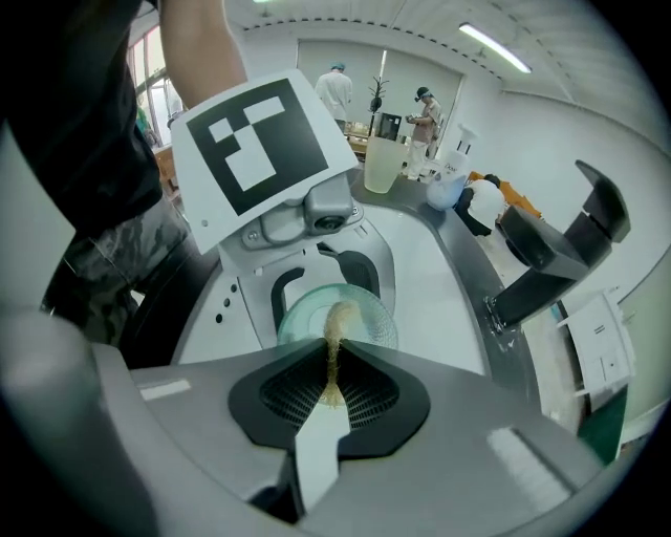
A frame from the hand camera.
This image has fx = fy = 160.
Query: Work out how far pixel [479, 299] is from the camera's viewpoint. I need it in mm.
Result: 162 mm from the camera.
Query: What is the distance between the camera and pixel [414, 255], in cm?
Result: 21.9 cm from the camera.
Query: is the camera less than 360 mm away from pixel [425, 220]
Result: Yes
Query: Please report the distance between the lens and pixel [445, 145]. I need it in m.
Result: Roughly 2.759 m.
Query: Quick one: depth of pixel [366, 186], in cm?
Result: Approximately 31.2 cm.
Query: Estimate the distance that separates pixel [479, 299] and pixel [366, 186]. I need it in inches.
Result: About 11.3 in.
